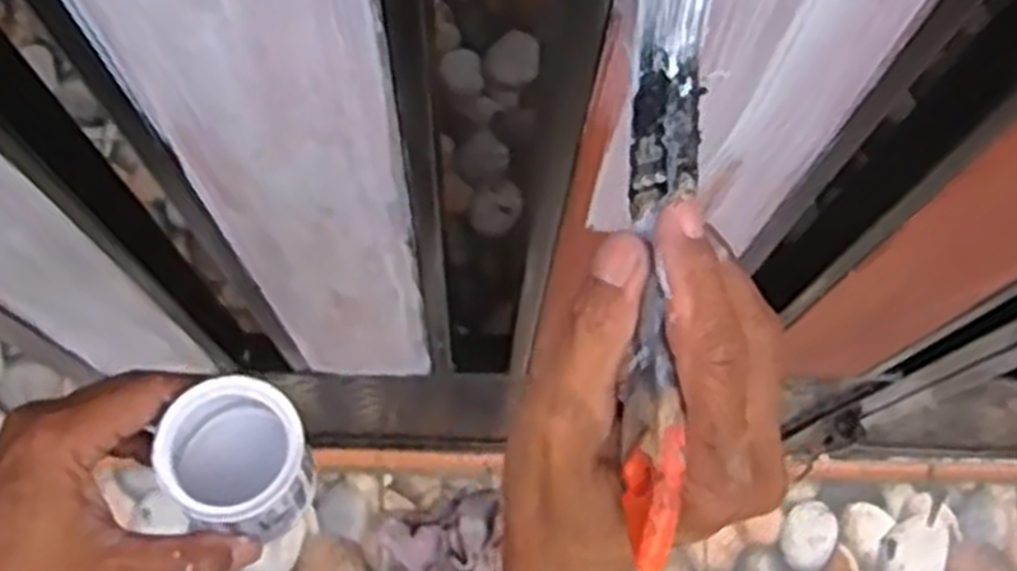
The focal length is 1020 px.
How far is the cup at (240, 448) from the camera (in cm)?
41.6
